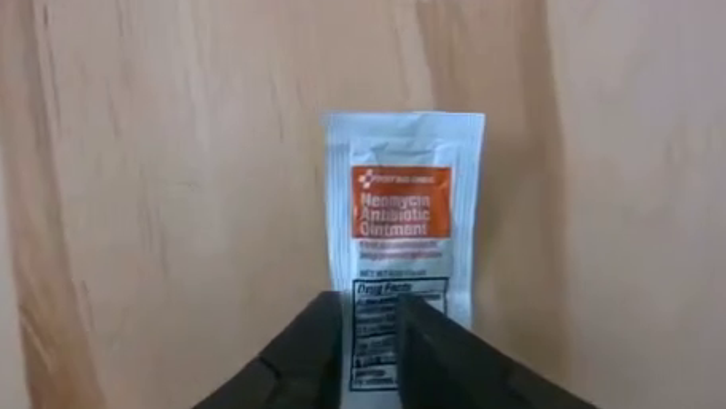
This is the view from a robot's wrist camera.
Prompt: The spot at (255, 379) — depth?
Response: 6.7 centimeters from the camera.

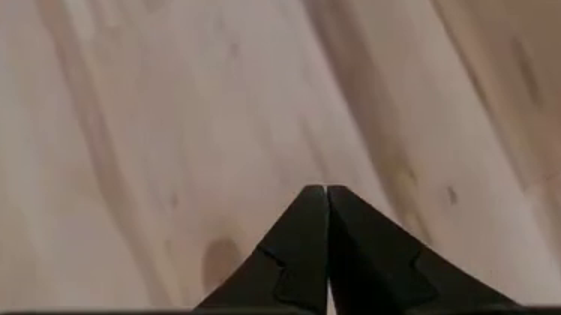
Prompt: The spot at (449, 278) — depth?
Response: 6.6 centimeters from the camera.

